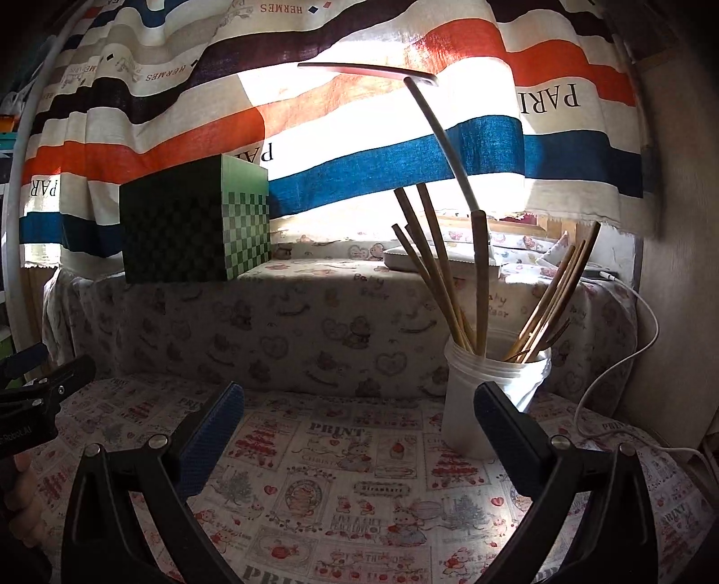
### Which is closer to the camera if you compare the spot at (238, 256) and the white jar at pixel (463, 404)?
the white jar at pixel (463, 404)

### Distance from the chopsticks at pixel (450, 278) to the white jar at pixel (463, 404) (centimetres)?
approx. 10.4 cm

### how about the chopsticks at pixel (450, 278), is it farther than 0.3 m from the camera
nope

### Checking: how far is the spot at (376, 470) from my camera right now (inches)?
approx. 7.9 in

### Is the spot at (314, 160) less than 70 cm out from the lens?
yep

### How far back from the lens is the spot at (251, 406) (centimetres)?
approx. 27.7 cm

